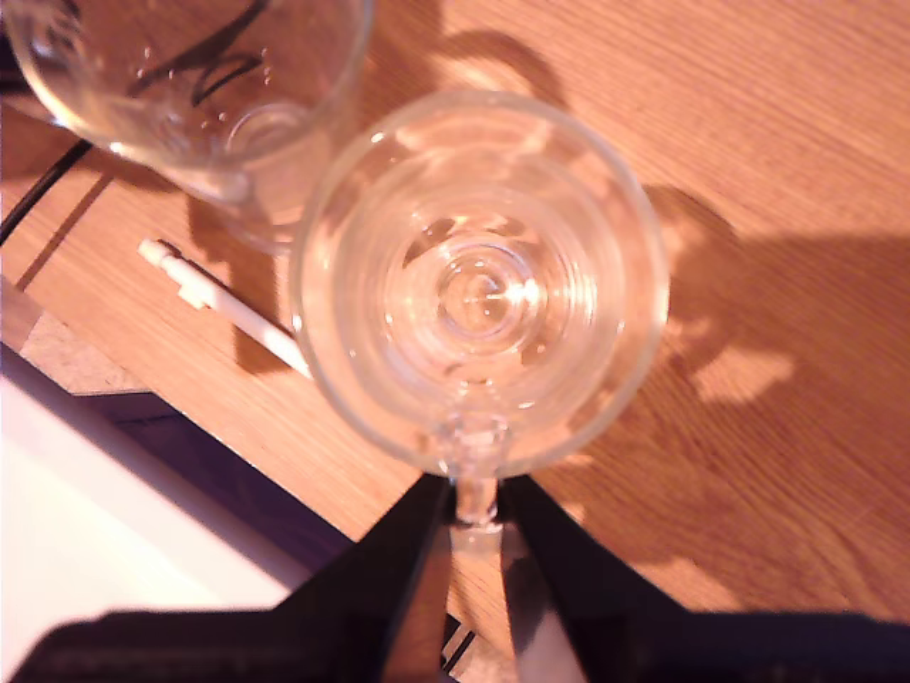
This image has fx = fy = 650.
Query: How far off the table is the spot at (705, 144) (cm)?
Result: Its height is 0.0 centimeters.
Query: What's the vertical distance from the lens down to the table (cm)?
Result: The camera is at 23.0 centimeters.
